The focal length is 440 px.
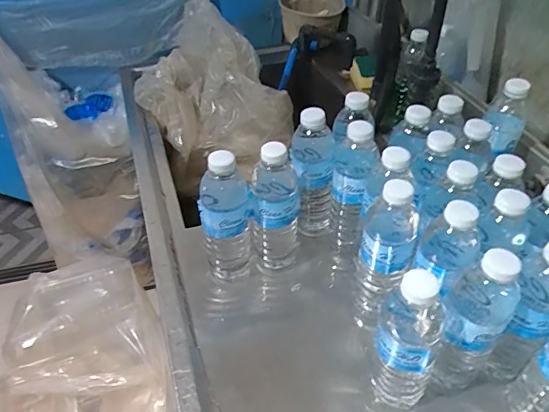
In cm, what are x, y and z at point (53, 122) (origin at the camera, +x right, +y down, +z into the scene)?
(-57.7, -21.9, 115.9)

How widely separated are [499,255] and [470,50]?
21.99 inches

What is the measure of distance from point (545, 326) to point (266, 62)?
968 mm

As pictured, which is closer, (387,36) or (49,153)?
(387,36)

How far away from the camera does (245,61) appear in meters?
0.980

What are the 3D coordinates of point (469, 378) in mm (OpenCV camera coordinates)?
(222, 197, 507)

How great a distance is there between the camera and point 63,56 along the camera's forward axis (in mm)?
1256

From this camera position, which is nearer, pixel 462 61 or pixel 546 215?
pixel 546 215

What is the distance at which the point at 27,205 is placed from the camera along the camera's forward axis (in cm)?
195.6

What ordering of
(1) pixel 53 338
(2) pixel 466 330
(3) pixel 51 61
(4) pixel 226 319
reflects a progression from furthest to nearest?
(3) pixel 51 61, (1) pixel 53 338, (4) pixel 226 319, (2) pixel 466 330

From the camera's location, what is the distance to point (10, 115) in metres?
1.196

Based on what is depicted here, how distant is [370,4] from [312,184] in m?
0.863

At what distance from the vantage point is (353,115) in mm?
619

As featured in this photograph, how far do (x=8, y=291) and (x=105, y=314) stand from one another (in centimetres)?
97.9

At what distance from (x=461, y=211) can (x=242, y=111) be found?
0.584 m

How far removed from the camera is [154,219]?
72.0 centimetres

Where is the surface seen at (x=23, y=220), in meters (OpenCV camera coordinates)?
(-1.094, 0.063, 1.939)

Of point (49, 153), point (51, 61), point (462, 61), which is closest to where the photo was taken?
point (462, 61)

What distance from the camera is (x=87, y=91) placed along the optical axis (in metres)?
1.325

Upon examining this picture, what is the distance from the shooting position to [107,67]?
140.0 centimetres

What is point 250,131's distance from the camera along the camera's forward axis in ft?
3.183

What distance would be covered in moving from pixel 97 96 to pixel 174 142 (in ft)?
1.705

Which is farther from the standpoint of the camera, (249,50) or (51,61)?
(51,61)
